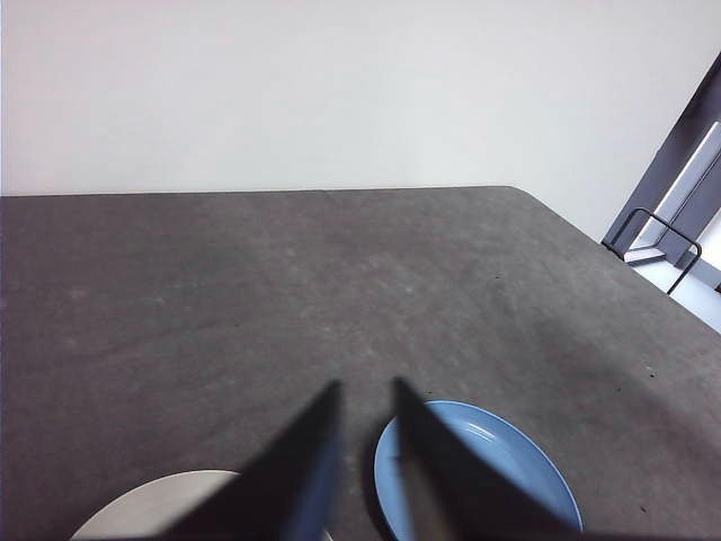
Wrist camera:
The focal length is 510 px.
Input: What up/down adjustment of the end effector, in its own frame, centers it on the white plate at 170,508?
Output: down by 23.3 cm
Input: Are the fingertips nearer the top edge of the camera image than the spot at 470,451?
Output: yes
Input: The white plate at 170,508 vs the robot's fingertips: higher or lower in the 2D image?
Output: lower
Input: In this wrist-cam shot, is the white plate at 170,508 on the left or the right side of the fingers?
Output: left
